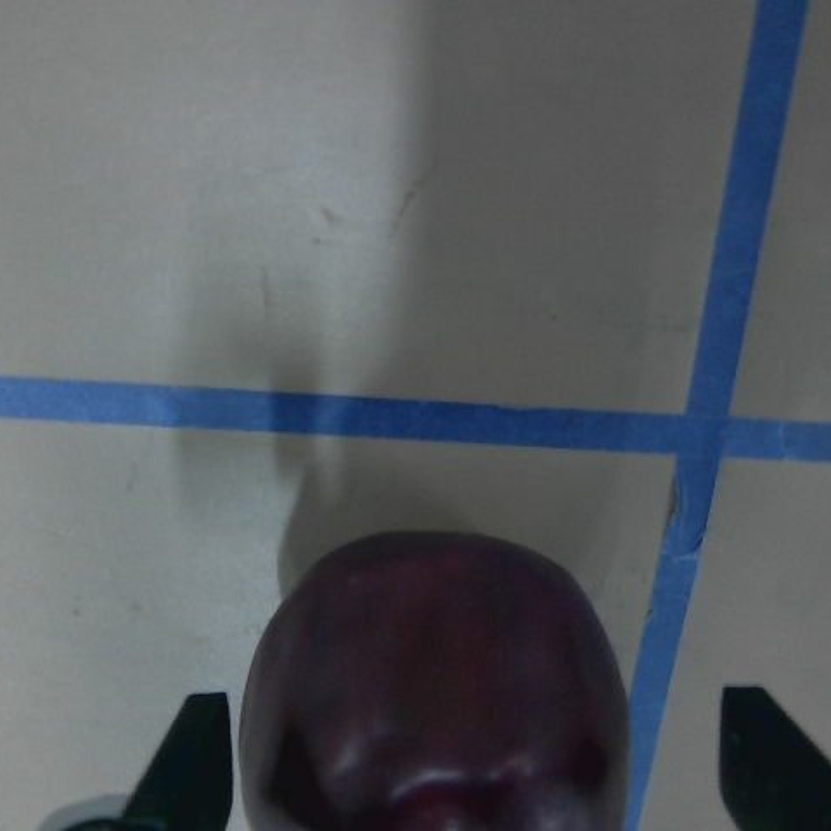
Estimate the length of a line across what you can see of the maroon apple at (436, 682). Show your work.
Actual size: about 7.7 cm
Edges: (248, 682), (620, 682)
Size in pixels = 620 - 248 = 372 px
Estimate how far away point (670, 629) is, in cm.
20.4
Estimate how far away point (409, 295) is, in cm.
17.2
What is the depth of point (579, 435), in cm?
18.5
